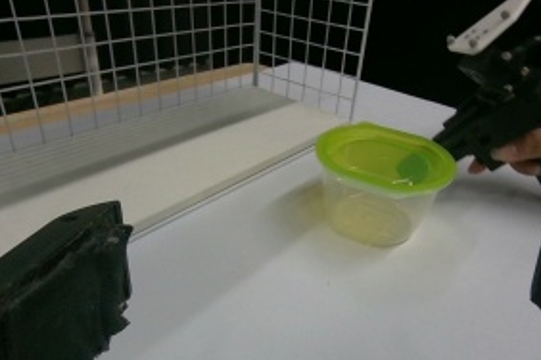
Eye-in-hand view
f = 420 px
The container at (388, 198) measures 3 inches across.
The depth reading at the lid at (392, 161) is 14 inches.
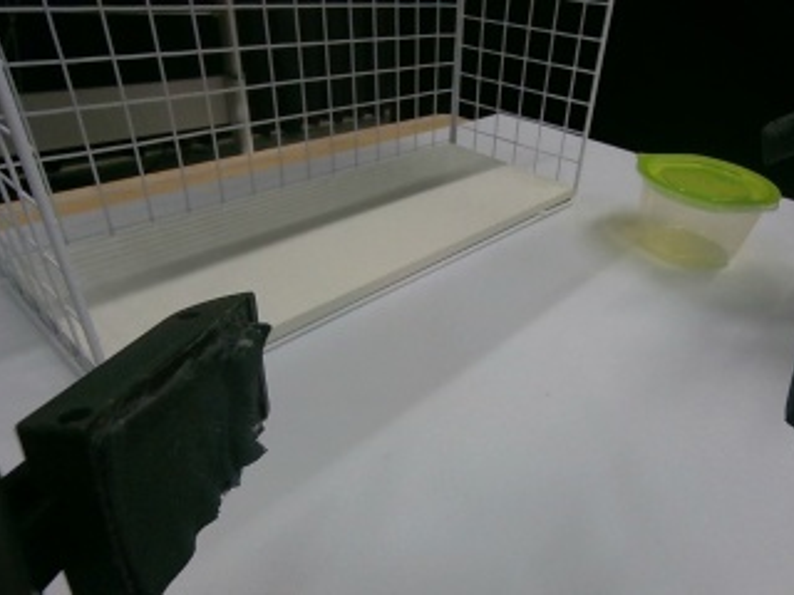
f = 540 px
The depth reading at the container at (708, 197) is 15 inches.
